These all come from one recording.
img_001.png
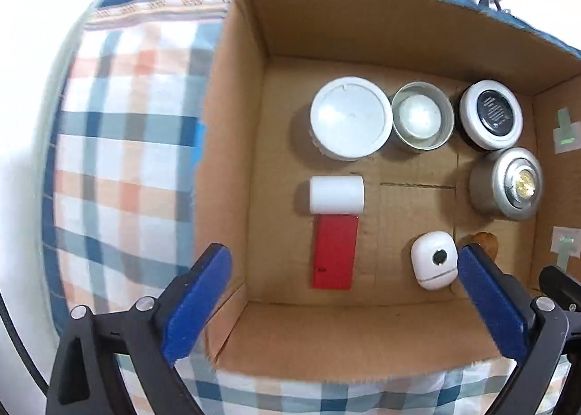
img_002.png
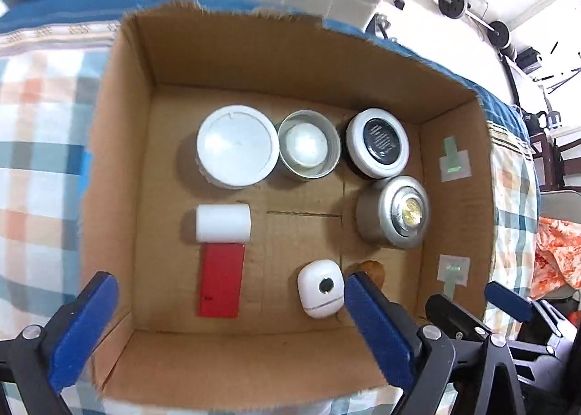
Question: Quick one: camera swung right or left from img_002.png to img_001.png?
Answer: left

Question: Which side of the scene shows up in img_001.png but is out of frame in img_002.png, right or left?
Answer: left

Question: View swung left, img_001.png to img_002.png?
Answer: no

